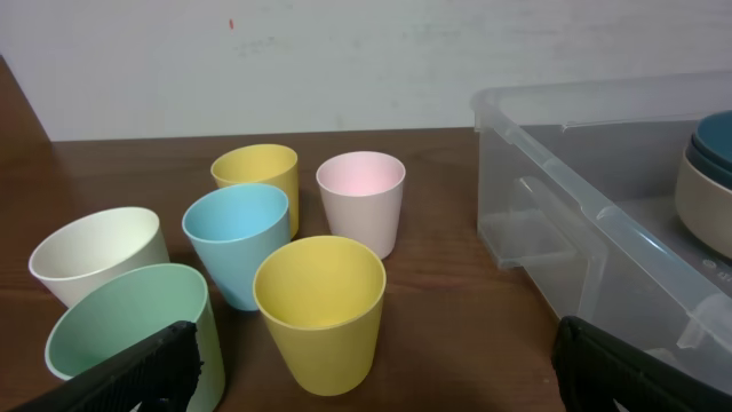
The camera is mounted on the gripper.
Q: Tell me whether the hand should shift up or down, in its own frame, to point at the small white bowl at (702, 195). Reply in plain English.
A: In the end effector's frame, pointing straight at the small white bowl at (702, 195) requires the gripper to move down.
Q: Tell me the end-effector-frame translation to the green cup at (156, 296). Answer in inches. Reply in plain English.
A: The fingertips will meet the green cup at (156, 296) after a gripper-frame move of 5.3 inches left, 3.2 inches down and 4.4 inches forward.
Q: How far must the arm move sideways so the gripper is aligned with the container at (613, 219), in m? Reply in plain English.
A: To be in line with the container at (613, 219), the fingertips should slide 0.118 metres right.
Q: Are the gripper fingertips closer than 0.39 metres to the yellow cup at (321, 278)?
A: yes
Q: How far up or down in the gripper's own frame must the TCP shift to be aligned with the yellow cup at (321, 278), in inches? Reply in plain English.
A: In the gripper frame, the vertical correction needed to align with the yellow cup at (321, 278) is 3.3 inches down.
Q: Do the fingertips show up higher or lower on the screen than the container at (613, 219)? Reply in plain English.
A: The fingertips are lower in the picture.
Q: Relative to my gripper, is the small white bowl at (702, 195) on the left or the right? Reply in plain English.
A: In the photo, the small white bowl at (702, 195) is found to the right of the gripper.
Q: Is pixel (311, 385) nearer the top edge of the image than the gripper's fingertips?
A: No.
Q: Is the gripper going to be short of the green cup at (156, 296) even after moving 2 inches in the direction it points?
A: yes
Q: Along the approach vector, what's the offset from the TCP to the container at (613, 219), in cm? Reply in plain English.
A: Ignoring sideways offset, the container at (613, 219) is ahead of the fingertips along the gripper's pointing direction by 8.6 centimetres.
